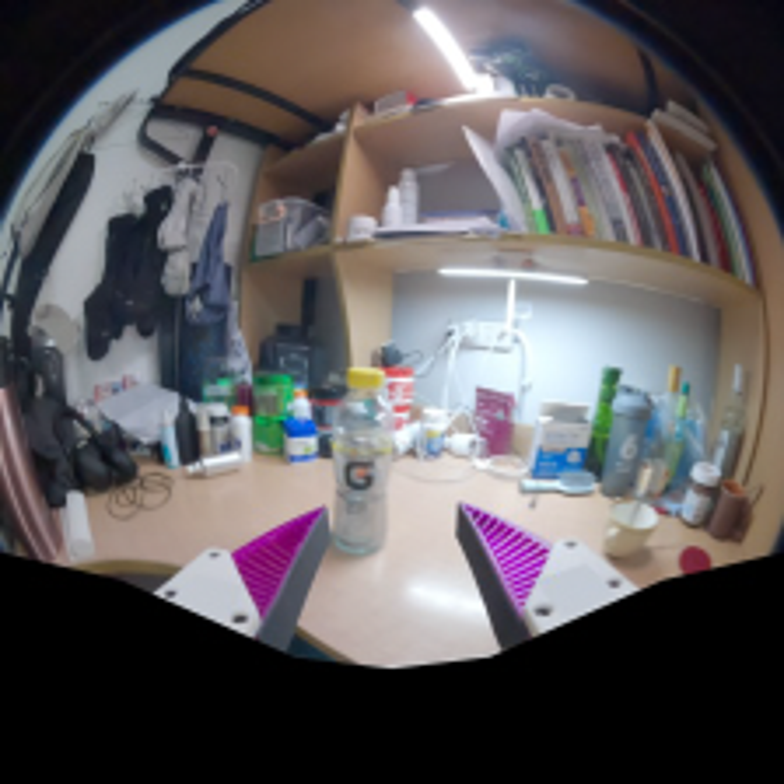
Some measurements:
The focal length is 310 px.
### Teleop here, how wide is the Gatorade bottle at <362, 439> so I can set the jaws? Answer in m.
roughly 0.064 m

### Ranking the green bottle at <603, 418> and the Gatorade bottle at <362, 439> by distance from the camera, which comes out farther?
the green bottle

